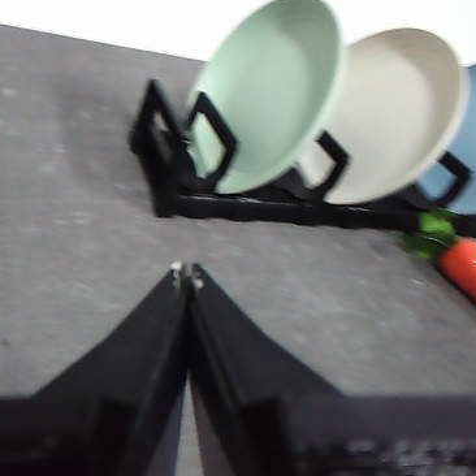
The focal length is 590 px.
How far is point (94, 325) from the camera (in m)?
0.387
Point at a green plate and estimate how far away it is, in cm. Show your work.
Position in the image: (275, 89)
Opposite edges: (197, 173), (333, 14)
Span in pixels = sqrt((333 - 197)**2 + (173 - 14)**2) = 209 px
True span ~ 18.7 cm
Depth = focal length * true span / span in pixels = 590 * 18.7 / 209 = 52.8 cm
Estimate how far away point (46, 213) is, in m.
0.471
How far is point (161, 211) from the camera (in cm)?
51.2
